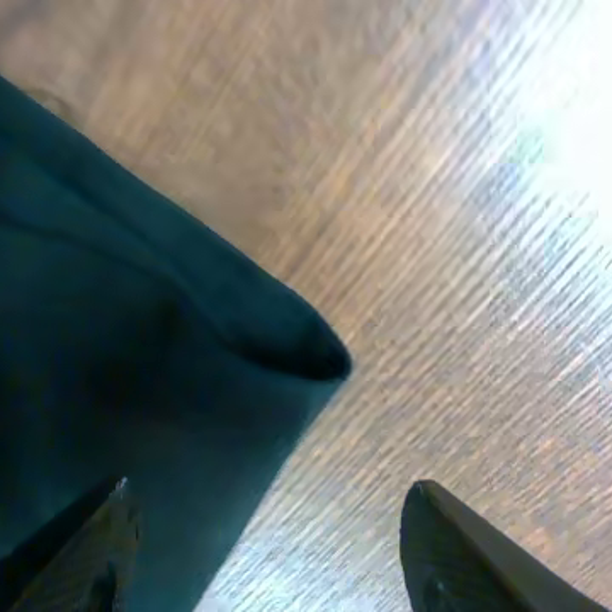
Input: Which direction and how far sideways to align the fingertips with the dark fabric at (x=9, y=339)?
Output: 6.8 cm to the left to line up with the dark fabric at (x=9, y=339).
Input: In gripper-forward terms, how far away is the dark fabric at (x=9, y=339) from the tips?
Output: The dark fabric at (x=9, y=339): 5.5 cm.
